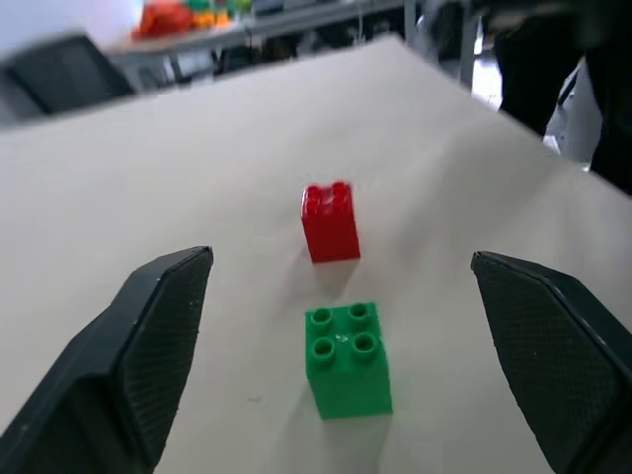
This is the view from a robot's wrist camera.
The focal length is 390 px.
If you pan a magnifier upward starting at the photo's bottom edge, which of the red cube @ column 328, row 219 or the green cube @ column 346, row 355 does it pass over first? the green cube
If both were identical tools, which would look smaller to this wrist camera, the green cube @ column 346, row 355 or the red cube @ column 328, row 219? the red cube
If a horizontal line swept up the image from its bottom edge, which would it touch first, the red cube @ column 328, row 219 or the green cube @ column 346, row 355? the green cube
